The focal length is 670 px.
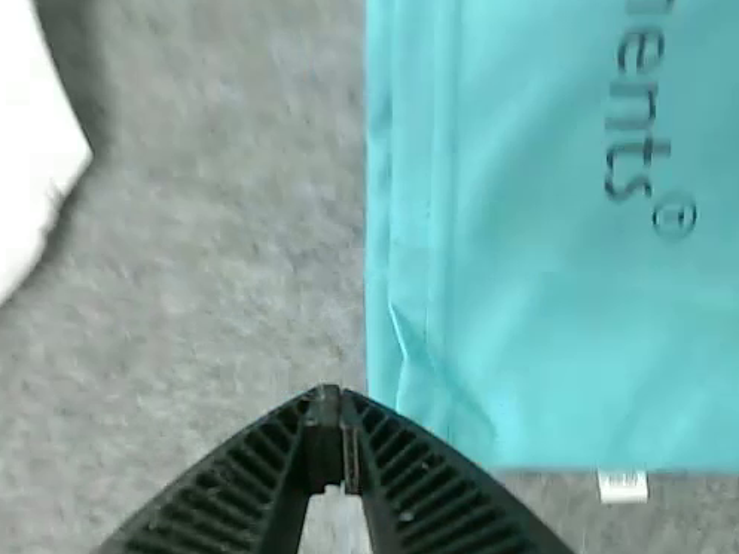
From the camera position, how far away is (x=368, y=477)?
4.12 inches

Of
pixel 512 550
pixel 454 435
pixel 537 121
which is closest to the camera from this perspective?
pixel 512 550

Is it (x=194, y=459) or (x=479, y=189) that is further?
(x=194, y=459)

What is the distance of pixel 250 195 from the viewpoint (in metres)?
0.205

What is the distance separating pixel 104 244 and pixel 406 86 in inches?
4.13

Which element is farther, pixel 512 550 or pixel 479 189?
pixel 479 189

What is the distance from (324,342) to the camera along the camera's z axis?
213 millimetres

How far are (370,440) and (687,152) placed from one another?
5.34 inches

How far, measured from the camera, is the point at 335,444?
11.8cm

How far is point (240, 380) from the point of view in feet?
0.716

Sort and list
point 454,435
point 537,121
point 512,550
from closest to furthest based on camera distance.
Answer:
point 512,550 → point 537,121 → point 454,435

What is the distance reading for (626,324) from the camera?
0.204 metres

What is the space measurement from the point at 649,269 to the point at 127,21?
0.551ft

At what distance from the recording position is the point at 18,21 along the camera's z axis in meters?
0.181

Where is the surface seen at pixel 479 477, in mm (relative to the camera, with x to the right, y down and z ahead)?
(16, 30, 100)

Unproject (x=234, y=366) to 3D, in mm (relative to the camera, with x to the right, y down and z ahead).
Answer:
(-44, 29, 218)

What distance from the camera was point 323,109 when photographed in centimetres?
19.8

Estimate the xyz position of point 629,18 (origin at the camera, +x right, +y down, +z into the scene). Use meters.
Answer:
(0.070, -0.070, 0.185)

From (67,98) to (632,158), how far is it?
0.545 ft

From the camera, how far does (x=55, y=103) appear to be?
0.191 m

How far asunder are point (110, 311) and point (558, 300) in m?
0.141

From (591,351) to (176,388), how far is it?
0.435 ft
